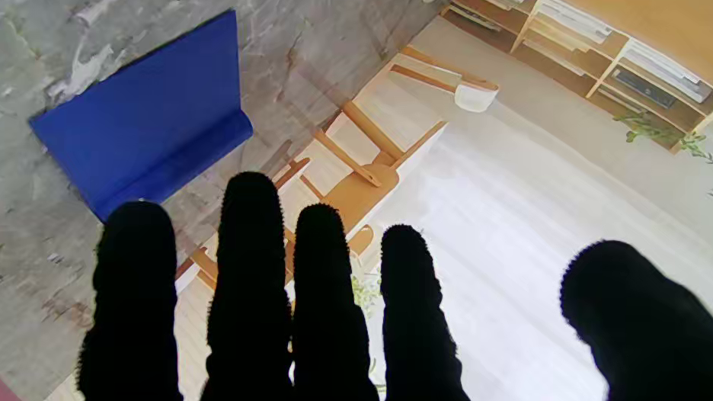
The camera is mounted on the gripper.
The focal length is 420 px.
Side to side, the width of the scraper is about 0.11 m.
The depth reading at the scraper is 0.22 m.
